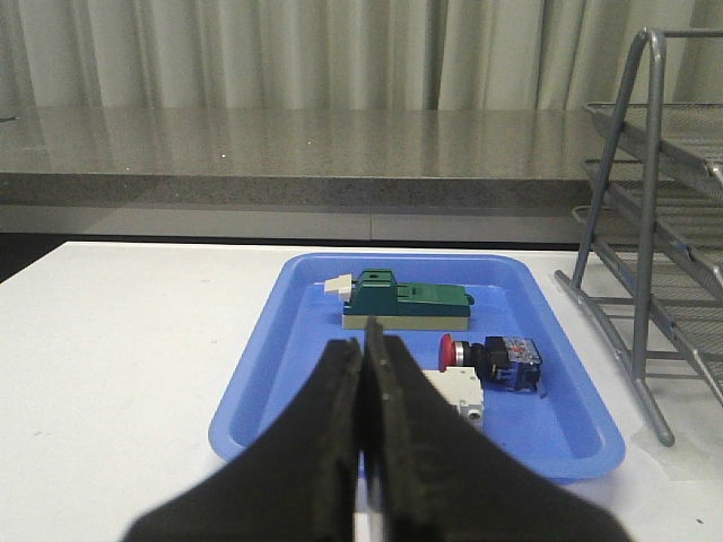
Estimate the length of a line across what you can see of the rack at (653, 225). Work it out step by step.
True size ≈ 27.3 cm
Edge pixels: (639, 33), (639, 396)
Size in pixels = 396 - 33 = 363 px
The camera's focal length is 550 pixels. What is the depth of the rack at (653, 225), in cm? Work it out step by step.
Distance from the camera = focal length · true size / size in pixels = 550 · 27.3 / 363 = 41.4 cm
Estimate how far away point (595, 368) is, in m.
0.473
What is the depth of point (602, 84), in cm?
115.3
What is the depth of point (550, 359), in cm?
44.2
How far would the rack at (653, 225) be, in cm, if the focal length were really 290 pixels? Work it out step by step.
Distance from the camera = focal length · true size / size in pixels = 290 · 27.3 / 363 = 21.8 cm
